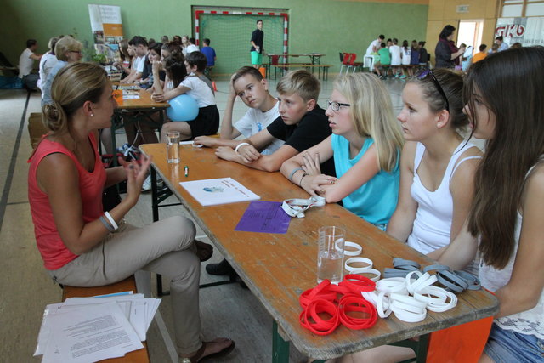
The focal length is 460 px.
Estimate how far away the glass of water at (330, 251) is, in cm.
114.5
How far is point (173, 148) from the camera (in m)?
2.279
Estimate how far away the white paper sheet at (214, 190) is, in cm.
183.9
